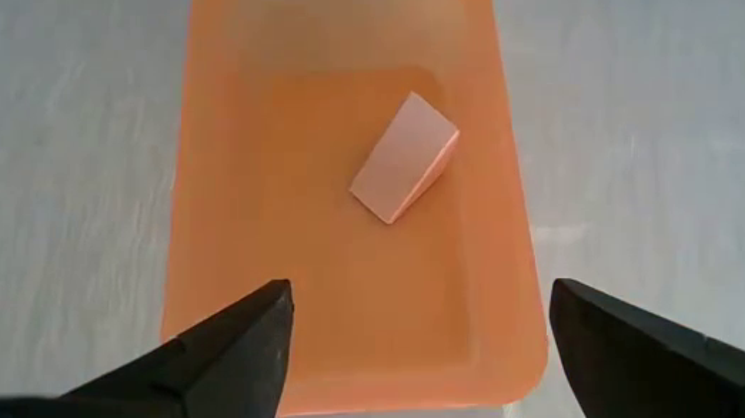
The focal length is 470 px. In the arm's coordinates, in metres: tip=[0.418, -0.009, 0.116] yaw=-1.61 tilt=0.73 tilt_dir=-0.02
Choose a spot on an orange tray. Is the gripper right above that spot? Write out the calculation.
Orange tray: pixel (320, 42)
Spot straight below the gripper: (401, 358)
Error right in the picture ≈ -0.039 m
Error up in the picture ≈ 0.156 m
Picture right, in the arm's axes = (cos(yaw), sin(yaw)) = (cos(-1.61), sin(-1.61)) = (-0.039, -0.999)
Picture up, in the arm's axes = (-sin(yaw), cos(yaw)) = (0.999, -0.039)
Move = error right * picture right + error up * picture up = -0.039 * (-0.039, -0.999) + 0.156 * (0.999, -0.039) = (0.157, 0.033) m
Target = tip + move = (0.418, -0.009) + (0.157, 0.033) = (0.575, 0.024) m
Distance to move = sqrt(0.157^2 + 0.033^2) = 0.160 m
Lined up (within 0.02 m)? 0.160 >= 0.02, so no
